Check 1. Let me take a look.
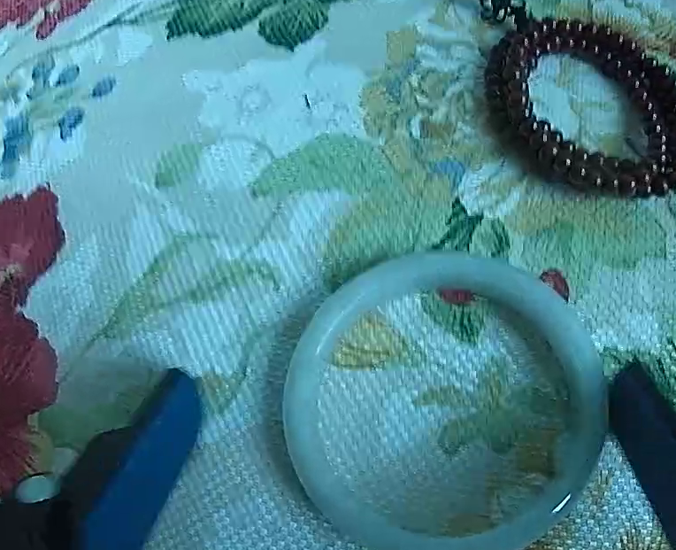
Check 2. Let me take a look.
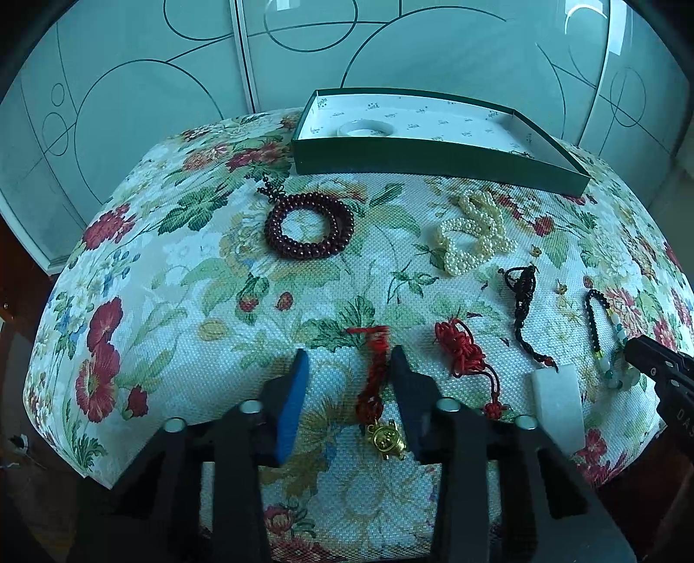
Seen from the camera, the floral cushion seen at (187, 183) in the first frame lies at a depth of 15 cm.
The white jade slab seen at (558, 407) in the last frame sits 10 cm from the camera.
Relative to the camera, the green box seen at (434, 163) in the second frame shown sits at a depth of 21 cm.
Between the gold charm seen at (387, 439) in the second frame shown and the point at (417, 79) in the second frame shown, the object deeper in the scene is the point at (417, 79) in the second frame shown.
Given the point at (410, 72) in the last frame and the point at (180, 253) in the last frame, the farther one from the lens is the point at (410, 72) in the last frame.
